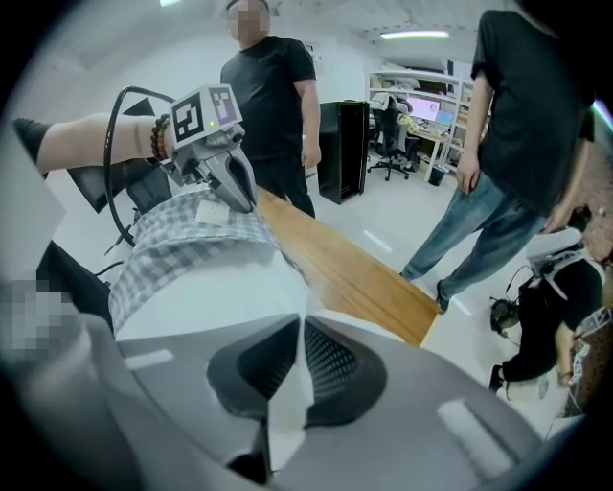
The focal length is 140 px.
which is nearer, pixel (405, 305) or pixel (364, 155)
A) pixel (364, 155)
B) pixel (405, 305)

B

Tell me how far into the scene pixel (358, 275) sits, measured from the camera.
A) 0.32m
B) 0.14m
C) 0.21m
D) 0.49m

A

Depth reading at pixel (362, 312)?
A) 0.04m
B) 0.26m
C) 0.14m
D) 0.07m

B

Pixel (415, 191) — depth?
A) 1.69m
B) 1.07m

A

In this picture, how far from the camera is pixel (308, 191)?
A) 1.95m
B) 1.02m

A

Distance of pixel (308, 191) relative to pixel (362, 312)?
A) 2.82m
B) 1.88m

B

How far does pixel (374, 207) lie from the point of view of this shot?
A) 1.56m
B) 0.86m
C) 2.83m

A

